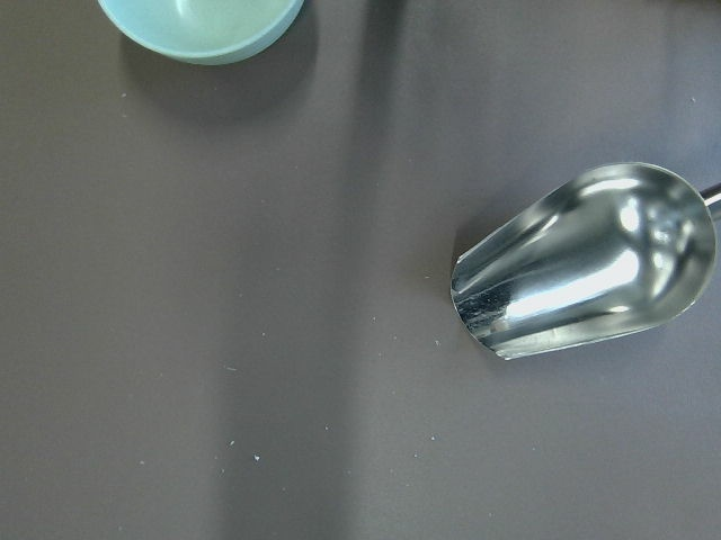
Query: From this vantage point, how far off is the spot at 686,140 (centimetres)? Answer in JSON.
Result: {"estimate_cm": 33.7}
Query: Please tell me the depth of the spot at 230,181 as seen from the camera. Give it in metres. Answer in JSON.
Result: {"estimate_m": 0.354}
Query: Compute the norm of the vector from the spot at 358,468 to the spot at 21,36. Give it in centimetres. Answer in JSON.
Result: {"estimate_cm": 38.0}
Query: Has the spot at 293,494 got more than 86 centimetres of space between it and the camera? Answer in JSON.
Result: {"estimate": false}
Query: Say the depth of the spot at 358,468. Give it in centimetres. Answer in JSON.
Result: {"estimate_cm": 35.0}
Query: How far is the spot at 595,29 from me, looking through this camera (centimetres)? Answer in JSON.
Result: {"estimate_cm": 33.8}
